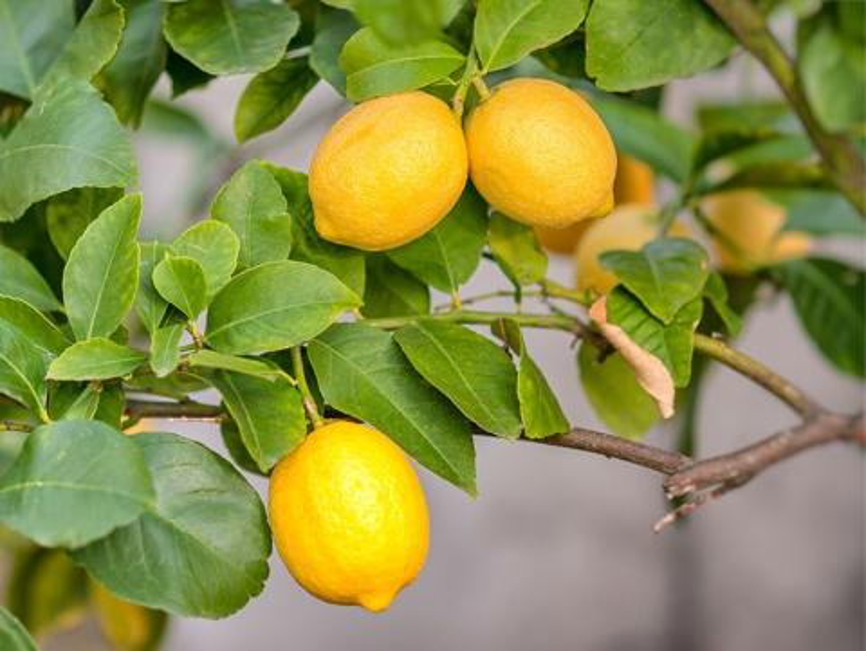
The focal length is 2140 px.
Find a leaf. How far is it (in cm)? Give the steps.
Pixel: (186, 536)
Opposite edges: (157, 606), (219, 457)
Apparent span = √((219 − 157)² + (606 − 457)²) = 161 px
Physical span ≈ 6.6 cm
Distance = focal length × physical span ÷ apparent span = 2140 × 6.6 ÷ 161 = 87.7 cm
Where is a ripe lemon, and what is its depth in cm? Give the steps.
Pixel: (349, 516)
Opposite edges: (323, 426), (376, 610)
Apparent span = √((376 − 323)² + (610 − 426)²) = 191 px
Physical span ≈ 7.8 cm
Distance = focal length × physical span ÷ apparent span = 2140 × 7.8 ÷ 191 = 87.4 cm
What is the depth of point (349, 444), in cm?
87.8
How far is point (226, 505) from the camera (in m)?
0.878
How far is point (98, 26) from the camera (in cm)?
95.6
